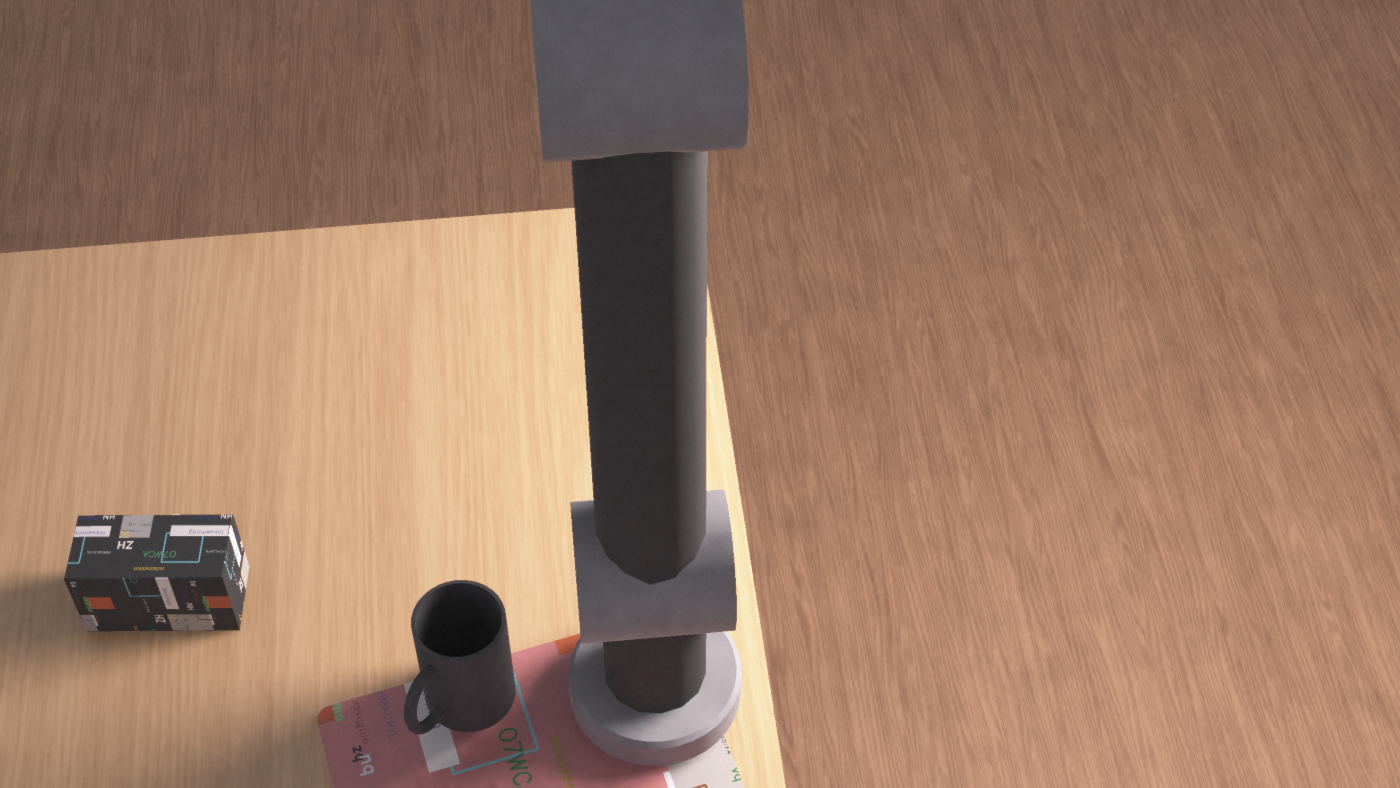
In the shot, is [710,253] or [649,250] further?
[710,253]

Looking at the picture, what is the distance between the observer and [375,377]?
181.0 cm

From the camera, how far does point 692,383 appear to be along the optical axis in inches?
50.23

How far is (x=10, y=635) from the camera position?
163.9 cm

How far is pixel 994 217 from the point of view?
302.6 cm

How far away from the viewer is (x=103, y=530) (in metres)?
1.61

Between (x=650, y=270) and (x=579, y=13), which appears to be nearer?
(x=579, y=13)

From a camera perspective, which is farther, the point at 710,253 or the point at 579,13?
the point at 710,253

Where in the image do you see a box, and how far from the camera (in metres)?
[157, 572], 1.584 metres

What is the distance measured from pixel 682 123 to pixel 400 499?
728 millimetres

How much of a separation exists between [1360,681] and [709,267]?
1.07 meters

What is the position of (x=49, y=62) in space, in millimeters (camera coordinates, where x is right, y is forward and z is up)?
(-1045, 3231, 532)

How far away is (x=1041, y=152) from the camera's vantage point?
10.214ft

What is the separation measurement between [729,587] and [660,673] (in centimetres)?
12.4

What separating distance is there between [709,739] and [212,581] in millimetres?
410

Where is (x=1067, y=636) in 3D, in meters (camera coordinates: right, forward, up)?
(0.469, 2.567, -0.309)

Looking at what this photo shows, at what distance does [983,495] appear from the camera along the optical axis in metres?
2.71

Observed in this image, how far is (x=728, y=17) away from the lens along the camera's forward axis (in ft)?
3.50
